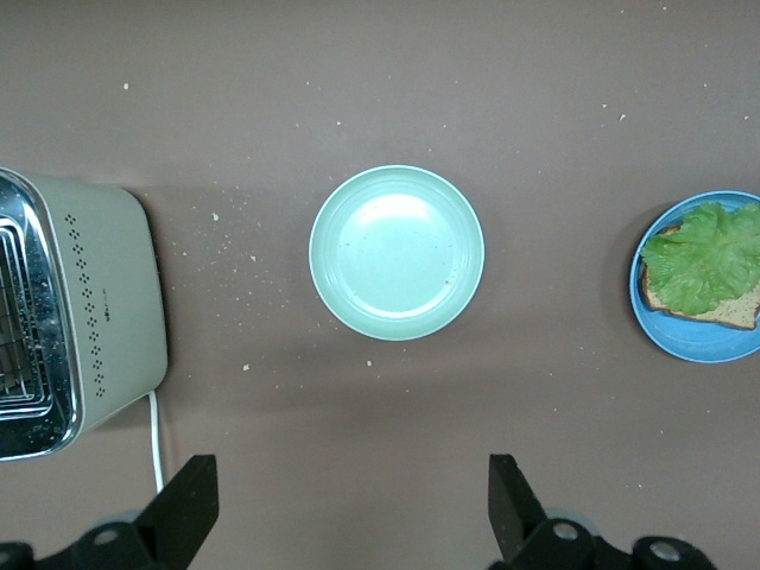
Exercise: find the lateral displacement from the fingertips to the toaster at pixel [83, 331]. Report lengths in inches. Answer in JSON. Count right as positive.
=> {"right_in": -10}
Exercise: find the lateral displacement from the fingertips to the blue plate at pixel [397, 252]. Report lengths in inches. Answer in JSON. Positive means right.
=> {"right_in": 1}
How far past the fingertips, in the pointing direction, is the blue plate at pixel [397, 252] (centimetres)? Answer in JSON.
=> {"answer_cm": 38}
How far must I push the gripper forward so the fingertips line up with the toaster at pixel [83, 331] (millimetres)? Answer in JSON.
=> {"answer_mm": 229}
